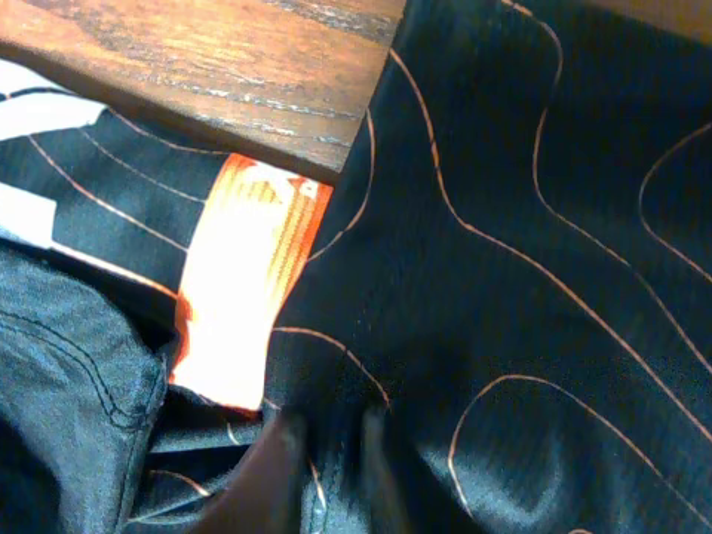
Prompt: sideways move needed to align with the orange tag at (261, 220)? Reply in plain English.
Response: The left-right offset of the orange tag at (261, 220) with respect to the end effector is 1.5 cm to the left.

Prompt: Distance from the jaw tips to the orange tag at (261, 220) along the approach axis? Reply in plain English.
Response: Moving straight along its axis, the tool tip reaches the level of the orange tag at (261, 220) after 2.6 cm.

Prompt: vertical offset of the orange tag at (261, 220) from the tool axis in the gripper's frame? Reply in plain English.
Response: For the arm to point straight at the orange tag at (261, 220), its up/down shift in the end effector's frame is 3.7 cm up.

